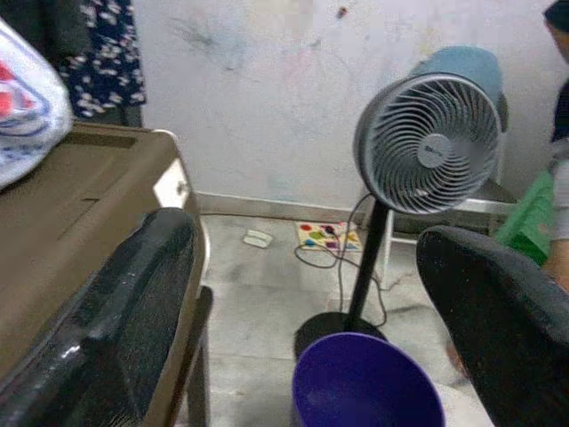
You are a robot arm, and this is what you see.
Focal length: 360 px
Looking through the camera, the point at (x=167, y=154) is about 41.9 cm away.
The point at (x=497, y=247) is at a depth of 7.8 cm.
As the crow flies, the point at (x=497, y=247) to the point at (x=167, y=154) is 39.5 cm.
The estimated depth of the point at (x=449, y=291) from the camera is 8.8 cm.
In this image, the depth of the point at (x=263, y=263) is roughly 131.2 cm.
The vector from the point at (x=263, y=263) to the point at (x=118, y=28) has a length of 85.5 cm.
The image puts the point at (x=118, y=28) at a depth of 100.7 cm.
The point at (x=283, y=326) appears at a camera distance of 108.2 cm.
